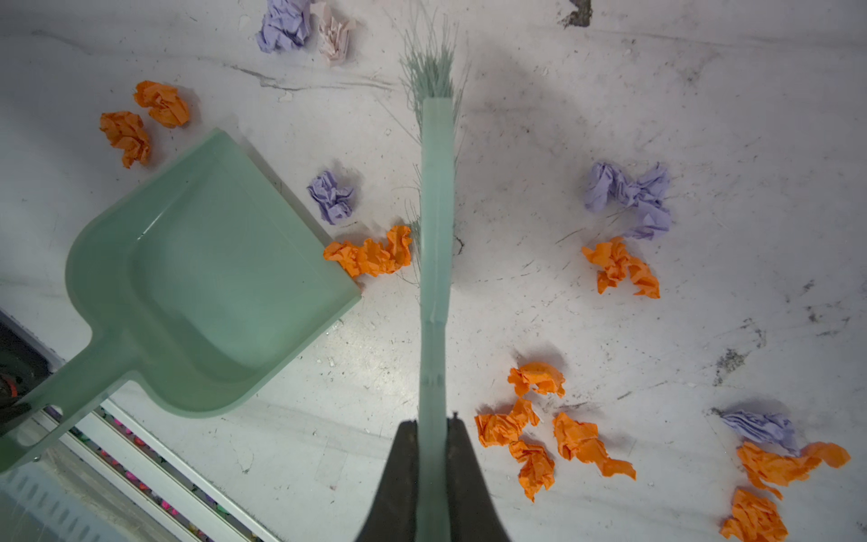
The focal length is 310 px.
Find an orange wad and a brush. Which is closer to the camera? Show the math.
Orange wad: at (371, 256), depth ≈ 21.4 cm
Brush: at (436, 235), depth ≈ 9.0 cm
Comparison: 9.0 < 21.4
Answer: brush
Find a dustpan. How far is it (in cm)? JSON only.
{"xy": [206, 281], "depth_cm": 22.1}
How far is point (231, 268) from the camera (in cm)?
22.1
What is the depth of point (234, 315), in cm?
22.3
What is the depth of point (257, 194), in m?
0.221
